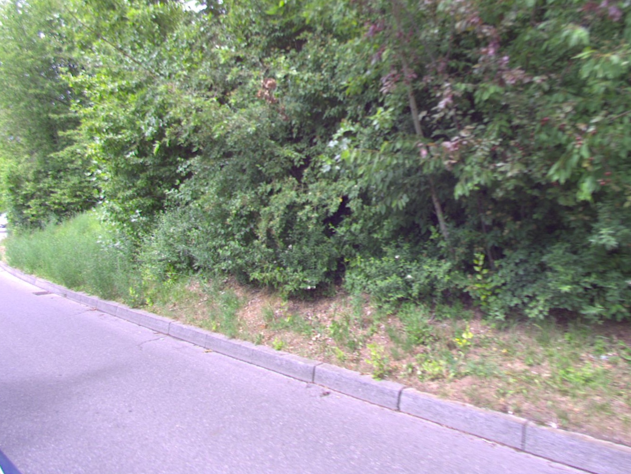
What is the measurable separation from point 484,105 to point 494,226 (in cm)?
116

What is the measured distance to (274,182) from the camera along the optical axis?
6366 millimetres

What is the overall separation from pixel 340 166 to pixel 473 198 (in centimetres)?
181

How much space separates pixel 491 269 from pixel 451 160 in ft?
3.58

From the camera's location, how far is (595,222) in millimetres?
3665

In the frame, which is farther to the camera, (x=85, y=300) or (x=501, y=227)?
(x=85, y=300)

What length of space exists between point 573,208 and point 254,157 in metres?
3.83

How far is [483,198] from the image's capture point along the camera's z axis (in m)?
4.14

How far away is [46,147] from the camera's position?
88.8ft

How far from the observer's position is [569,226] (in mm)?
4147

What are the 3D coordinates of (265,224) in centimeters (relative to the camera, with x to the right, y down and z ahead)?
(-60, -15, 585)

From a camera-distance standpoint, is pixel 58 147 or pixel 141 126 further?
pixel 58 147

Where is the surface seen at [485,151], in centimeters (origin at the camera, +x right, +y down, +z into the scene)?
(127, -62, 339)

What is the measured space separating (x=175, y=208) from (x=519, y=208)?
23.5 ft

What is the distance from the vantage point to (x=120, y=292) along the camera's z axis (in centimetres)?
892

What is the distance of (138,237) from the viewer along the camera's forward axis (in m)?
10.5

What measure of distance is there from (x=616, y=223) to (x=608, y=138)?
2.16 feet

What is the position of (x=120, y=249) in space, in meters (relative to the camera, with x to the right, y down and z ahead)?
(-3.92, 0.23, 9.99)

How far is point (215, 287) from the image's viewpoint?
748 centimetres

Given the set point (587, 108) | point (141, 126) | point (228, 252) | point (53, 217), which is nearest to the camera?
point (587, 108)

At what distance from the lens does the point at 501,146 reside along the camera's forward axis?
132 inches

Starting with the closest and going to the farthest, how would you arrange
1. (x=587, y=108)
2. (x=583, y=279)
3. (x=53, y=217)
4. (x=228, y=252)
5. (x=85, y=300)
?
1. (x=587, y=108)
2. (x=583, y=279)
3. (x=228, y=252)
4. (x=85, y=300)
5. (x=53, y=217)

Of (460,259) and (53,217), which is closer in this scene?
(460,259)
